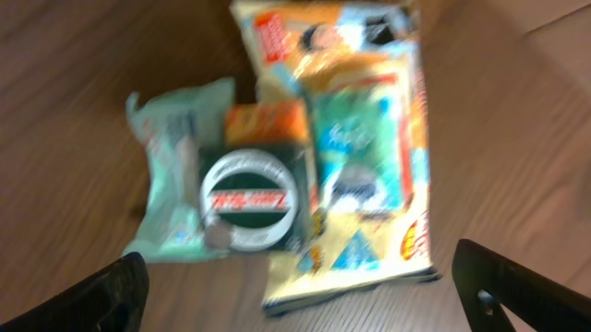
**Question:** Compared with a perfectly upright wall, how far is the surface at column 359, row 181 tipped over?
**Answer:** roughly 79°

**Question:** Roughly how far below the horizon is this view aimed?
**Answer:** roughly 79°

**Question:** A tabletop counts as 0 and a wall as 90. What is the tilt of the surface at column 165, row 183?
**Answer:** roughly 35°

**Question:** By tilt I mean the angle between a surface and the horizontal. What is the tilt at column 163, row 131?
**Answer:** roughly 17°

